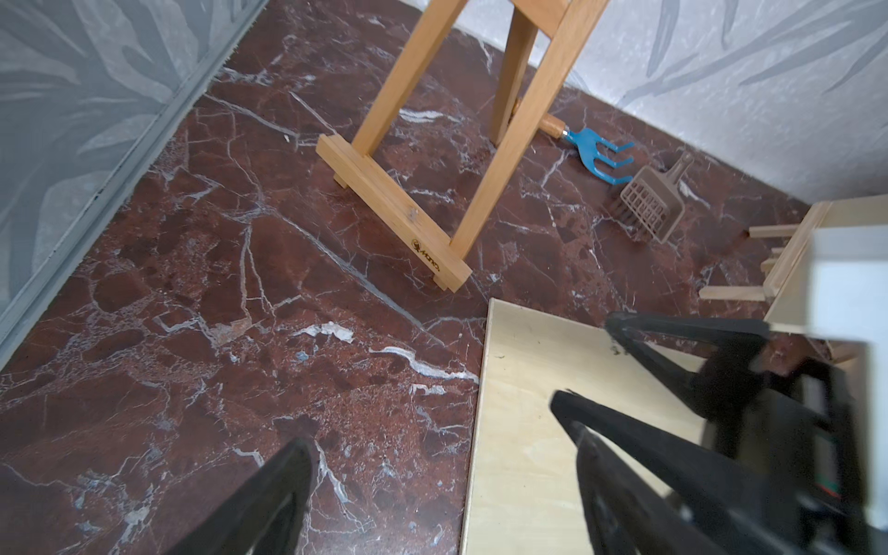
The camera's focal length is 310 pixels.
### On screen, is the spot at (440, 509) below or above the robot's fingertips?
Below.

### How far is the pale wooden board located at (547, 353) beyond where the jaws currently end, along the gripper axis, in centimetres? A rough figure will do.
21 cm.

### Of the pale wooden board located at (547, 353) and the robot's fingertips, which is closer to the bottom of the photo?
The robot's fingertips.

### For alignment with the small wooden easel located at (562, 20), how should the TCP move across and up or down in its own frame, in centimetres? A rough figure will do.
Right by 8 cm; up by 14 cm.

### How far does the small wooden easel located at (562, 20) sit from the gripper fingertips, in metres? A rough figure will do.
0.25 m.

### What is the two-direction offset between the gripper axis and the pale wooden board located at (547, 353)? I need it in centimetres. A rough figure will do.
Right by 12 cm; down by 14 cm.

